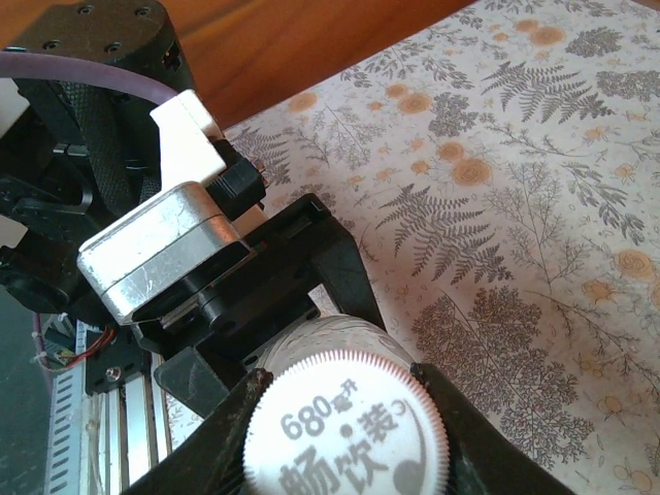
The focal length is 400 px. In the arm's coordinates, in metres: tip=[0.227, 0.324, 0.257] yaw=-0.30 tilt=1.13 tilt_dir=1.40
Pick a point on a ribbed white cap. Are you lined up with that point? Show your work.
Ribbed white cap: pixel (345, 428)
Spot straight below the gripper: (339, 385)
Gap right in the picture ~ 0.005 m
Gap up in the picture ~ -0.014 m
Picture right, in the arm's axes = (cos(yaw), sin(yaw)) = (cos(-0.30), sin(-0.30)) = (0.955, -0.296)
Picture up, in the arm's axes = (-sin(yaw), cos(yaw)) = (0.296, 0.955)
Move = gap right * picture right + gap up * picture up = 0.005 * (0.955, -0.296) + (-0.014) * (0.296, 0.955) = (0.001, -0.015) m
Goal = tip + move = (0.227, 0.324) + (0.001, -0.015) = (0.228, 0.309) m
Distance to move = sqrt(0.001**2 + (-0.015)**2) = 0.015 m
Lined up (within 0.02 m)? 0.015 < 0.02, so yes
